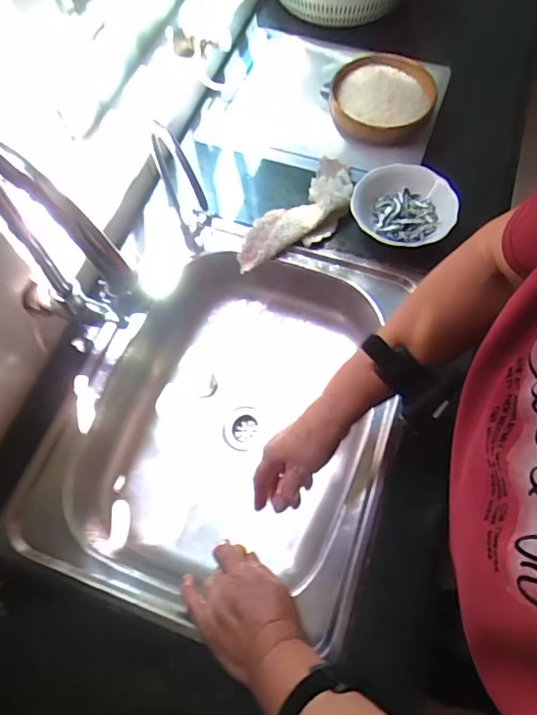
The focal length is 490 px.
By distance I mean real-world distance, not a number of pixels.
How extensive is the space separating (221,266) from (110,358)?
203 millimetres

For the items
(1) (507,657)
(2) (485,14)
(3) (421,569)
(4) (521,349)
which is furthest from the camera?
(2) (485,14)

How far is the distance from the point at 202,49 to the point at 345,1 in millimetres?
245

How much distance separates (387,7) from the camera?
32.07 inches

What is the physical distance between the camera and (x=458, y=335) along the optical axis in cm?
43.9

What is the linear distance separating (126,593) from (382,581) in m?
0.269

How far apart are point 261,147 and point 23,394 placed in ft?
1.634

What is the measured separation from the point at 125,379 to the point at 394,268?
1.342 feet

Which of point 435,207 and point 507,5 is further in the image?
point 507,5

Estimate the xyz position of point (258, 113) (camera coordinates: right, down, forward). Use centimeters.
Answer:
(-1.6, -39.5, 78.2)

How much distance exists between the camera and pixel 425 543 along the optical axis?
541mm

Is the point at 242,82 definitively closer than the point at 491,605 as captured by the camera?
No

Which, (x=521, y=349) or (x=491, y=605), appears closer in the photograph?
(x=491, y=605)

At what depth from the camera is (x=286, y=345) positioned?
2.454 ft

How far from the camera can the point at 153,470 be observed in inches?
27.15

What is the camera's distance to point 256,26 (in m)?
0.889

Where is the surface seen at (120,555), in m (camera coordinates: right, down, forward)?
(-0.174, 0.232, 0.593)

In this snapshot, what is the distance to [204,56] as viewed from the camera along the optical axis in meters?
0.757

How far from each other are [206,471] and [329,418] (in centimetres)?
28.5

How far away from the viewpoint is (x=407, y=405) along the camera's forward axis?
0.492 metres

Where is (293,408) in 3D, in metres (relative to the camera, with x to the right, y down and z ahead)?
(0.038, 0.075, 0.735)

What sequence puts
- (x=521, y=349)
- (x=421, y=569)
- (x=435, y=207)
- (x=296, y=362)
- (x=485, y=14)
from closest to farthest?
(x=521, y=349)
(x=421, y=569)
(x=435, y=207)
(x=296, y=362)
(x=485, y=14)

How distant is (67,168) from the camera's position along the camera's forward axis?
0.766m
